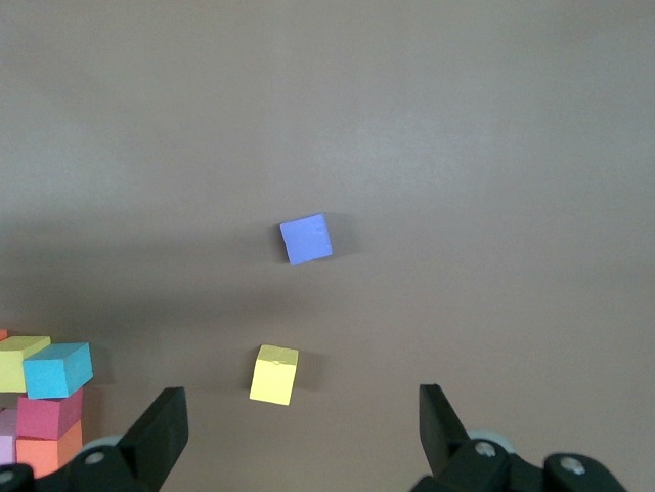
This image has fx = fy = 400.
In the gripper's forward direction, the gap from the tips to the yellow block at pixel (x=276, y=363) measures 39 cm.
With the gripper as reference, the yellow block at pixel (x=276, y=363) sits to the left.
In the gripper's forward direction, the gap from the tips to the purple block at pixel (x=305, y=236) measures 39 cm.
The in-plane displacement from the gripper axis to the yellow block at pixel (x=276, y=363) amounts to 6 cm left and 15 cm down.
